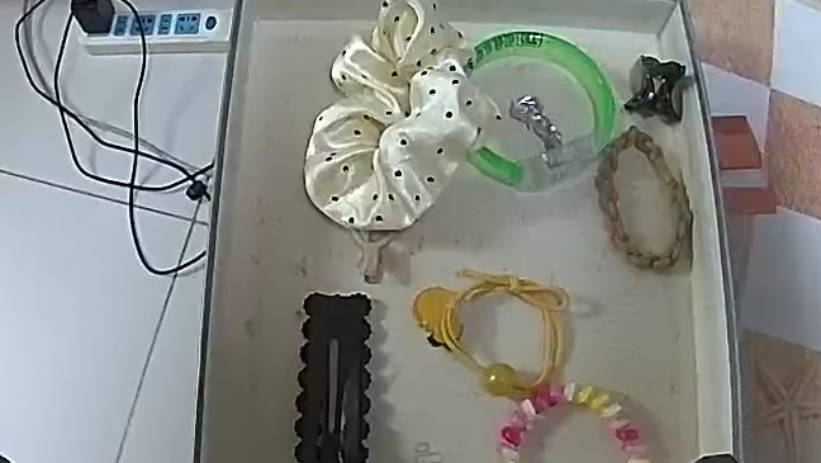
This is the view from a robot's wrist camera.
**I'm curious how wide the dotted cream scrunchie is. Round it.**
0.09 m

